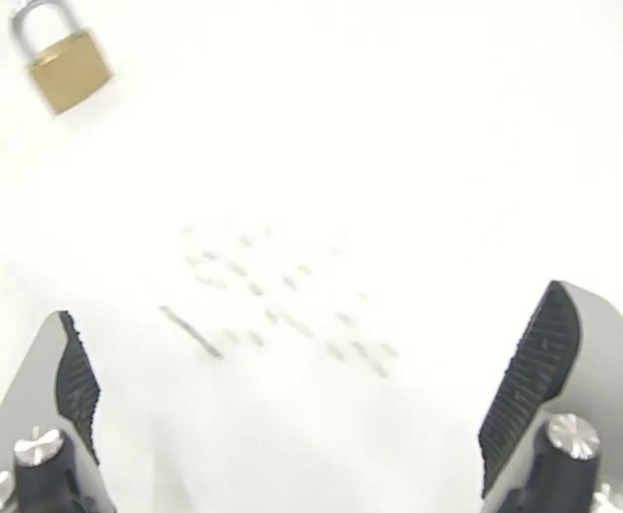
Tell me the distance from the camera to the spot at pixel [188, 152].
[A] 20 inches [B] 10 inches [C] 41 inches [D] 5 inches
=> B
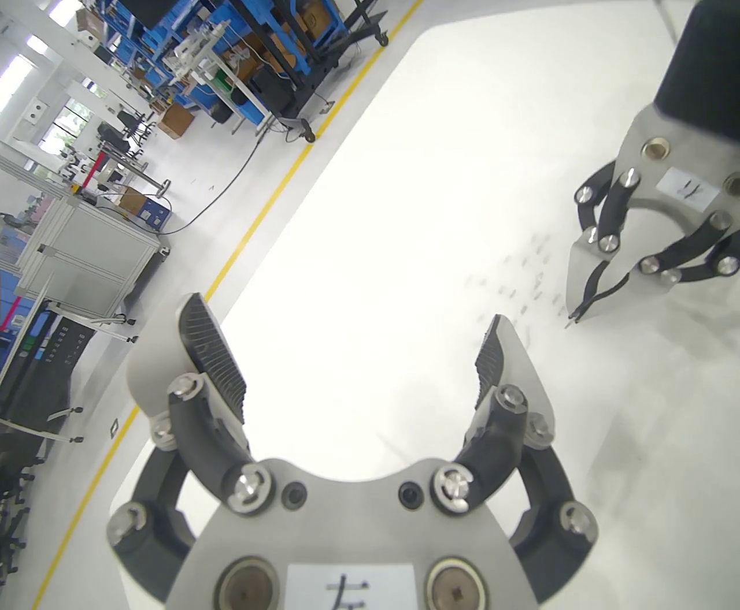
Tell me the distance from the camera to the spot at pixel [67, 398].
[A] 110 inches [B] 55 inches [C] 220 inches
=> A
